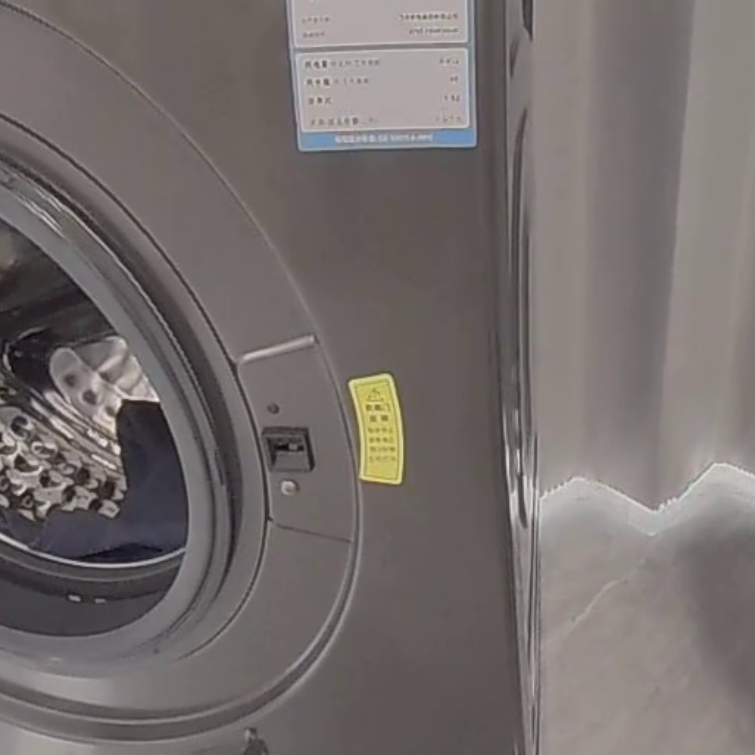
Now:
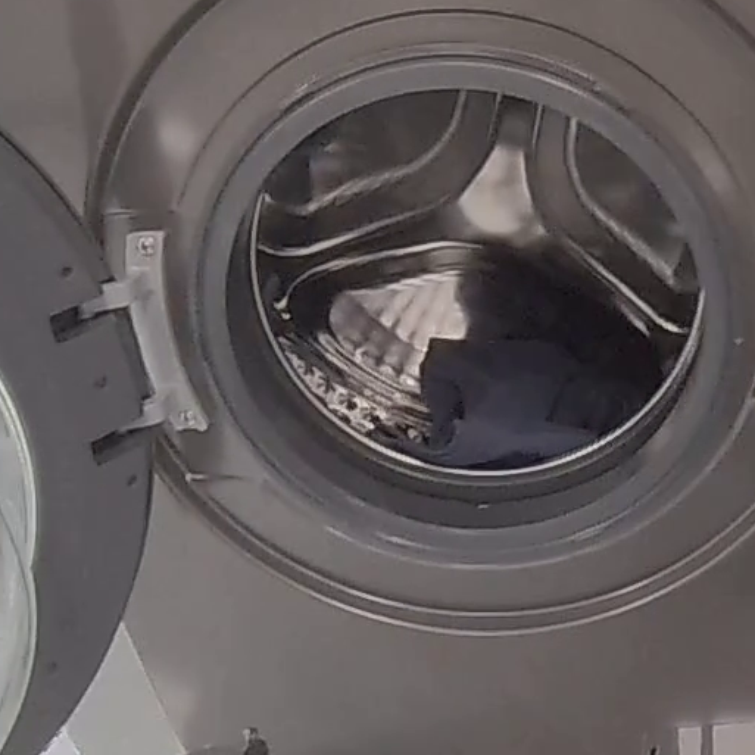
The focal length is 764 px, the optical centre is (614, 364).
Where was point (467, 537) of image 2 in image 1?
[39, 642]
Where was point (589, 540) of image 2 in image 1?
[152, 657]
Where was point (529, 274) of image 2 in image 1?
hidden
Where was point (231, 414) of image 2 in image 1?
out of view
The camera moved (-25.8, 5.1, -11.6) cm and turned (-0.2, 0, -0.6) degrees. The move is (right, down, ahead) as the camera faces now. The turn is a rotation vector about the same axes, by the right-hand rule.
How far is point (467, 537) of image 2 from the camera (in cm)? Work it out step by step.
Match in image 1: (39, 642)
Lens distortion: too large to triangulate
Estimated depth ~ 50.4 cm
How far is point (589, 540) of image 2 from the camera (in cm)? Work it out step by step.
Match in image 1: (152, 657)
Lens distortion: too large to triangulate
Estimated depth ~ 51.0 cm
